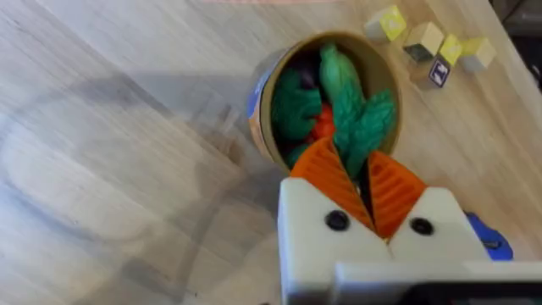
**Question:** What's the camera's distance to pixel [76, 109] in cm? Write numbers in words.
**Answer:** Twenty-nine centimetres

**Question:** Would you say pixel [260, 63] or pixel [340, 52] is farther from the camera?
**Answer:** Pixel [260, 63]

**Question:** what depth is pixel [489, 176] at
Answer in cm. Write numbers in words.
**Answer:** Fifty-one centimetres

**Question:** Given pixel [273, 183] and pixel [85, 107], return the one closer to the camera.
**Answer:** Pixel [85, 107]

**Question:** How far from the camera would you say pixel [161, 152] is in cm? Write numbers in words.
**Answer:** Thirty-two centimetres

